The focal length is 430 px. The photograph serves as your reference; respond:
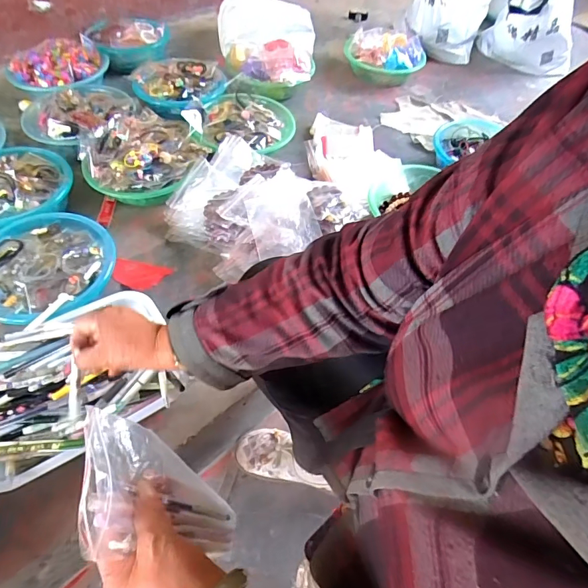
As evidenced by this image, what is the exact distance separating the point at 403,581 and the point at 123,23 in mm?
1503

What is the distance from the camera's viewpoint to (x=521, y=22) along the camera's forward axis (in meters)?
1.25

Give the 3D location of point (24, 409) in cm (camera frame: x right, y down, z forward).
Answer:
(-34.2, 14.7, 54.0)

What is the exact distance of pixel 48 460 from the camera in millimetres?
535

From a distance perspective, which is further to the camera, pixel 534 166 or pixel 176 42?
pixel 176 42

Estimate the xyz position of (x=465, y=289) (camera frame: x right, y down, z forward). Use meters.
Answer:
(0.104, -0.003, 0.259)

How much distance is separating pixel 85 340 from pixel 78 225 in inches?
14.54

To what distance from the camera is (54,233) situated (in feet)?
2.45

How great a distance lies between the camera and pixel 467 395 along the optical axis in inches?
8.56

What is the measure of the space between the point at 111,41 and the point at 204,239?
0.78m

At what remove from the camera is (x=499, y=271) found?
233 millimetres

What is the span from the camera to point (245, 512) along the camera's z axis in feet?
2.44

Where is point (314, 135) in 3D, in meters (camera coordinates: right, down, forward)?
(0.052, -0.396, 1.066)

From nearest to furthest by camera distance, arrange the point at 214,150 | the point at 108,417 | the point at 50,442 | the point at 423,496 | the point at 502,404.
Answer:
the point at 502,404 → the point at 423,496 → the point at 108,417 → the point at 50,442 → the point at 214,150

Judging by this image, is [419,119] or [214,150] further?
[419,119]

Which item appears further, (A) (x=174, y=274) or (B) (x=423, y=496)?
(A) (x=174, y=274)

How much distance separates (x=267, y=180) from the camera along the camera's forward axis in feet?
2.74

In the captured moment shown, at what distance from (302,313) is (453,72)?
1328 mm

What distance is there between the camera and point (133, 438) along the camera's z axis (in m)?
0.38

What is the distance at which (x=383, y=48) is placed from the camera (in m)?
1.19

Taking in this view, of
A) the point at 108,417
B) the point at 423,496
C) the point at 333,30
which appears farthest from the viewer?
the point at 333,30

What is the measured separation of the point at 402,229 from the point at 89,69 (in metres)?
1.13

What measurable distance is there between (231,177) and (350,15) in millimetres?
1072
